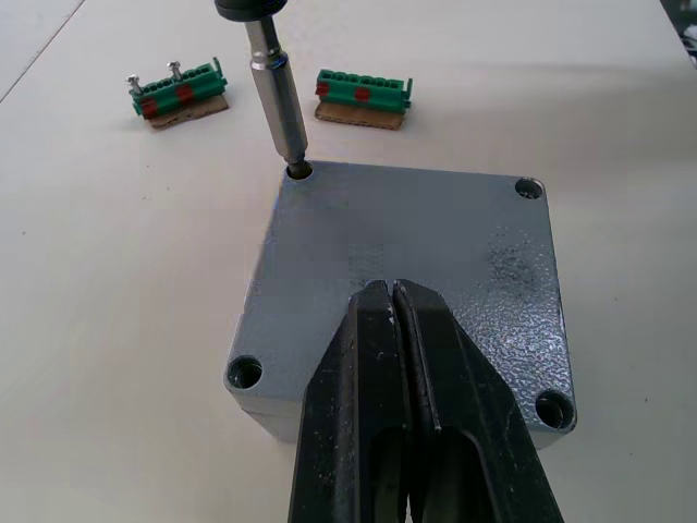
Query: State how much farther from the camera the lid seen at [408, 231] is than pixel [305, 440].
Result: 0.056 metres.
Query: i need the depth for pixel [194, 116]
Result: 0.211 metres.
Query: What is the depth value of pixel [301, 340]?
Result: 0.095 metres.
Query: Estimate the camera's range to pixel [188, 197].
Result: 0.183 metres.
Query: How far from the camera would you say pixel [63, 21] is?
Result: 0.264 metres.
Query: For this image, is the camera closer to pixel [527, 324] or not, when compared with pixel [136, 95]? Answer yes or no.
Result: Yes.
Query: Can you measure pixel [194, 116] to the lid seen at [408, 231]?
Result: 0.150 metres.
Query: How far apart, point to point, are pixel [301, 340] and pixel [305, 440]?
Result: 0.039 metres.
